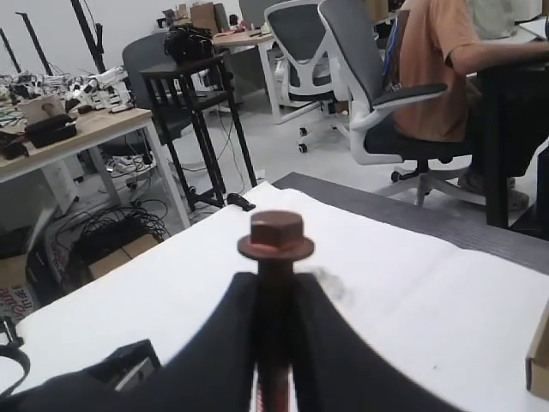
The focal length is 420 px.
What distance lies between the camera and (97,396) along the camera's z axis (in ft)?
0.463

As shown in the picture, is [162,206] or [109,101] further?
[162,206]

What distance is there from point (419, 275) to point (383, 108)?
1.122m

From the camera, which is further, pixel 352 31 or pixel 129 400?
pixel 352 31

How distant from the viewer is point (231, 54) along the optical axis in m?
4.033

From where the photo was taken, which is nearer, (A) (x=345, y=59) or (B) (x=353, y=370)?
(B) (x=353, y=370)

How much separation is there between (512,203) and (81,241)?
1895 millimetres

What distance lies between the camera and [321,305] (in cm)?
9.6

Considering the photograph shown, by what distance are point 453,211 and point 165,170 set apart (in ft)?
4.170

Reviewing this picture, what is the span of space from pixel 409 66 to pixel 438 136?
0.279 m

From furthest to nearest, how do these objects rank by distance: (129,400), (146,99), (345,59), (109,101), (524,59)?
(146,99)
(109,101)
(345,59)
(524,59)
(129,400)

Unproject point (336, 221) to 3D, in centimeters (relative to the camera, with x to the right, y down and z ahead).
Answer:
(9.8, 5.5, 66.4)

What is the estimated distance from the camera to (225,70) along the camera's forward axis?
2166 mm

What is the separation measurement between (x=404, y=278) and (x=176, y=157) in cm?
206.3

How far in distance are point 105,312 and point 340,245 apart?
343 millimetres

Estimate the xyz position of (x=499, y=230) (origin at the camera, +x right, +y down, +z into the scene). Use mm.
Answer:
(295, 57, 555)

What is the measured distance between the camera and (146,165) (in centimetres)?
287.0

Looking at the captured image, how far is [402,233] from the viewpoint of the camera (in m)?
0.595

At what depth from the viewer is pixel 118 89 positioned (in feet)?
6.291

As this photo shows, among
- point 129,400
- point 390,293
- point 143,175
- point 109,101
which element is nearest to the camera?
point 129,400

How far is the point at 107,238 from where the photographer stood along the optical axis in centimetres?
193.9

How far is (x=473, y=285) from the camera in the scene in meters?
0.477

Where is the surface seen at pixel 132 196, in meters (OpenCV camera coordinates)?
(-0.917, 0.064, 2.707)
